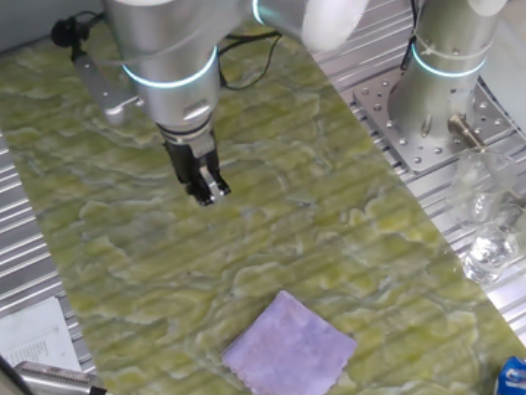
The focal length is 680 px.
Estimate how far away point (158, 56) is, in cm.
65.0
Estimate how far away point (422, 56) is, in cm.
111.5
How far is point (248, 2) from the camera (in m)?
0.659
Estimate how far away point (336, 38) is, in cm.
66.2
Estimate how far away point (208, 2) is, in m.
0.629
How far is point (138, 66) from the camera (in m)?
0.671
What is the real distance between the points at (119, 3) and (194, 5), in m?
0.067
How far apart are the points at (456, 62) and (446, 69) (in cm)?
2.3
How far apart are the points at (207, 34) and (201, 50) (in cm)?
1.7
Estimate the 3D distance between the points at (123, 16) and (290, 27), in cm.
15.8
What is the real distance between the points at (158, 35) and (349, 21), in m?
0.185
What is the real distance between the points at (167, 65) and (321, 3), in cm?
16.1
